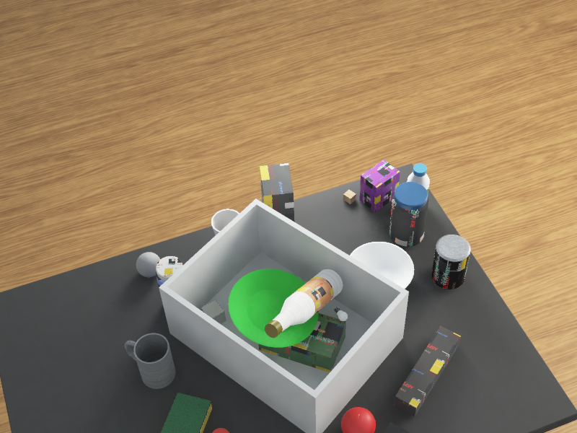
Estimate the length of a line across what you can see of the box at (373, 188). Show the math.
True span ~ 12.0 cm
Edge pixels: (359, 199), (399, 171)
Apparent span = sqrt((399 - 359)**2 + (199 - 171)**2) = 49 px
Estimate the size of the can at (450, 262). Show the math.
True span ~ 12.5 cm
Edge pixels: (446, 289), (455, 235)
Apparent span = sqrt((455 - 446)**2 + (289 - 235)**2) = 55 px
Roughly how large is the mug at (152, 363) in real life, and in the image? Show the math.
True span ~ 11.5 cm
Edge pixels: (143, 336), (161, 387)
Apparent span = sqrt((161 - 143)**2 + (387 - 336)**2) = 54 px
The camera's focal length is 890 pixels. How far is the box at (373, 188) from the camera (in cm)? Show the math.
Depth = focal length * true span / apparent span = 890 * 12.0 / 49 = 218.0 cm
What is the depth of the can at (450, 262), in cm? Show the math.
Depth = focal length * true span / apparent span = 890 * 12.5 / 55 = 202.3 cm
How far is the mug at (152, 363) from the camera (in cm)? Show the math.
Depth = focal length * true span / apparent span = 890 * 11.5 / 54 = 189.5 cm
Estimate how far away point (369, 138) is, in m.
3.27
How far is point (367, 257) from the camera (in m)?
2.01
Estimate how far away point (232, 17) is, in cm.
375.5
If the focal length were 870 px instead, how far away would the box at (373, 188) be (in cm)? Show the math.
Depth = focal length * true span / apparent span = 870 * 12.0 / 49 = 213.1 cm
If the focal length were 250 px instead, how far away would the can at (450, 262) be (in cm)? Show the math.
Depth = focal length * true span / apparent span = 250 * 12.5 / 55 = 56.8 cm
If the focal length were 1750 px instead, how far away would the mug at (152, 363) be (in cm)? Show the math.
Depth = focal length * true span / apparent span = 1750 * 11.5 / 54 = 372.7 cm
